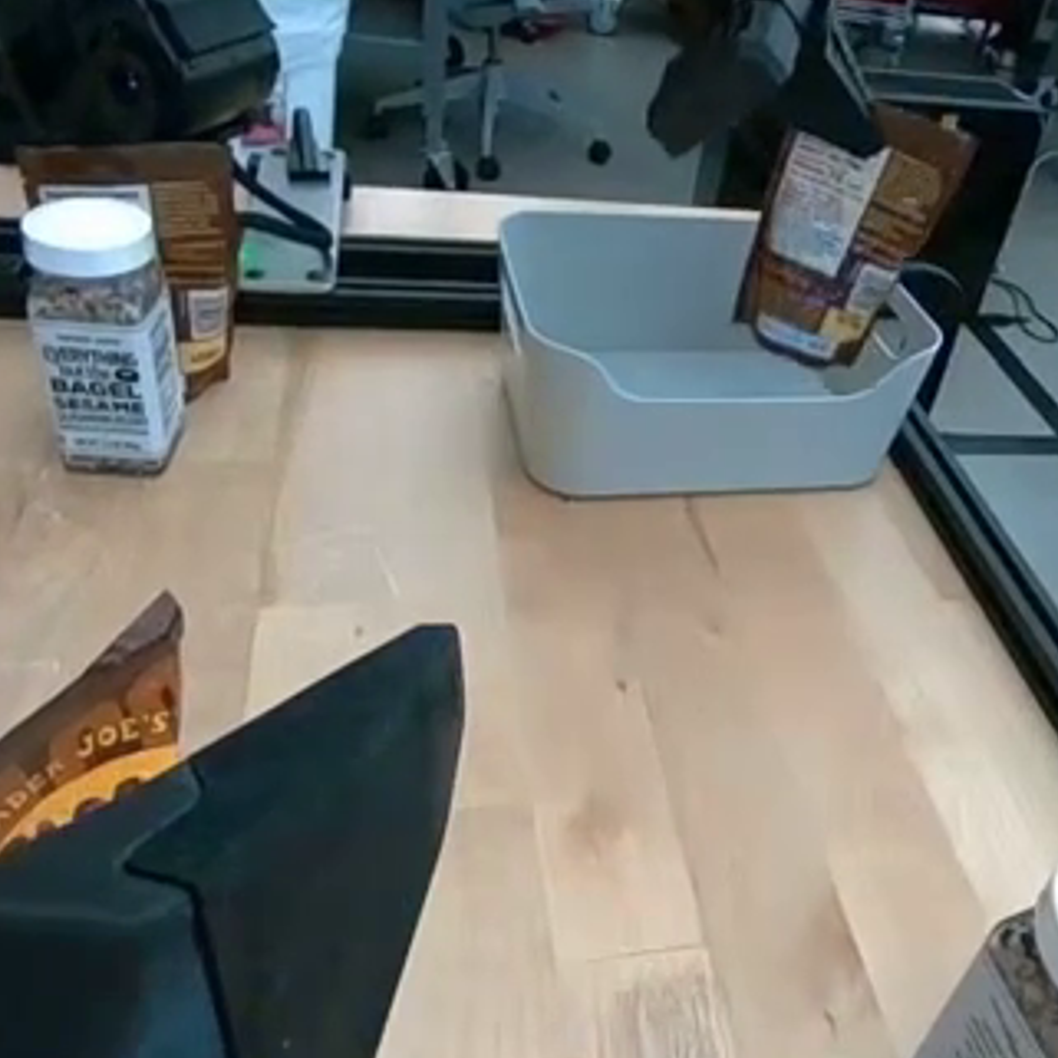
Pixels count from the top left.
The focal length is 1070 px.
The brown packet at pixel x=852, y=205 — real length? approximately 0.122 meters
